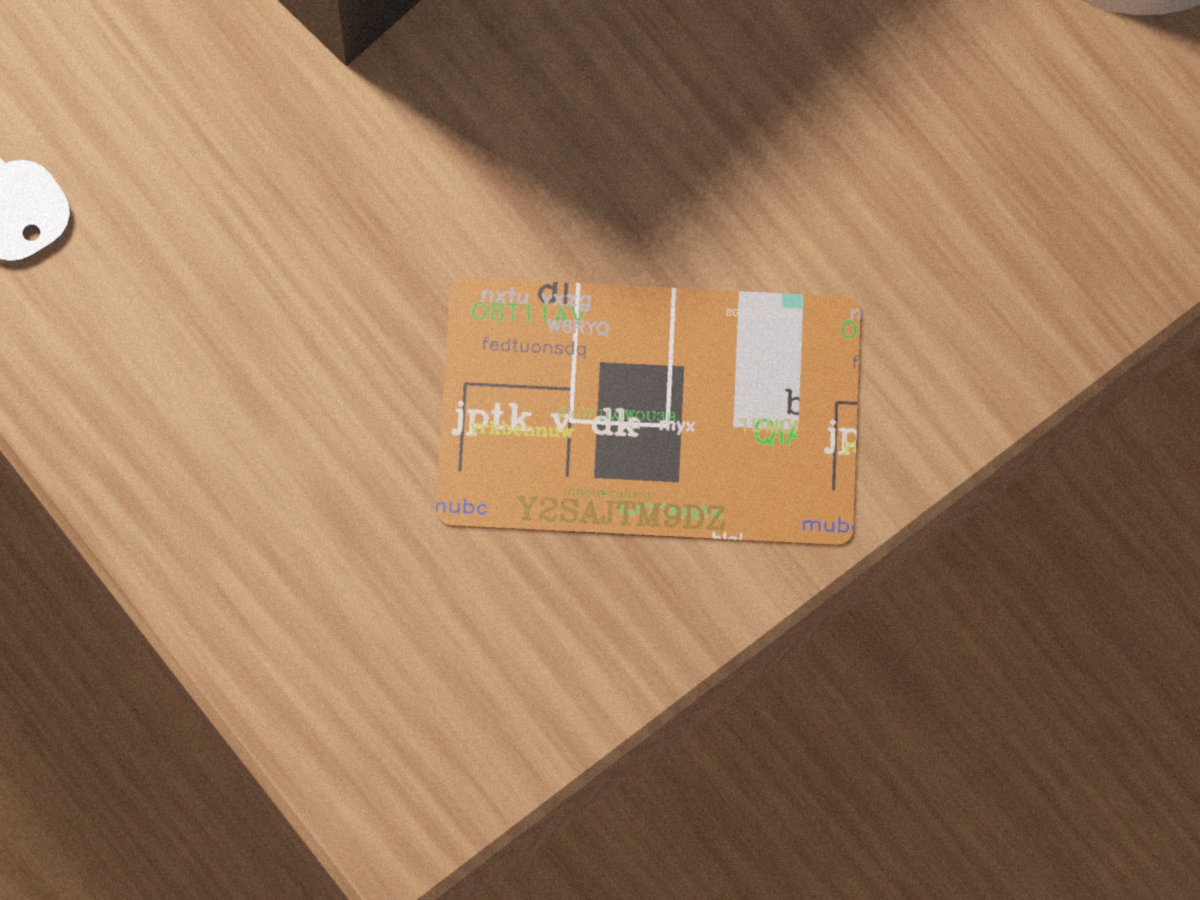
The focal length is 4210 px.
Along the camera's viewing axis, the card at column 649, row 411 is 87 cm out.
Along the camera's viewing axis, the spot at column 731, row 420 is 87 cm out.
Along the camera's viewing axis, the spot at column 592, row 305 is 88 cm out.
Along the camera's viewing axis, the spot at column 344, row 49 is 89 cm out.
Along the camera's viewing axis, the spot at column 987, row 231 is 89 cm out.
Along the camera's viewing axis, the spot at column 834, row 281 is 88 cm out.
The spot at column 884, row 590 lies at roughly 161 cm from the camera.
The depth of the spot at column 477, row 378 is 87 cm.
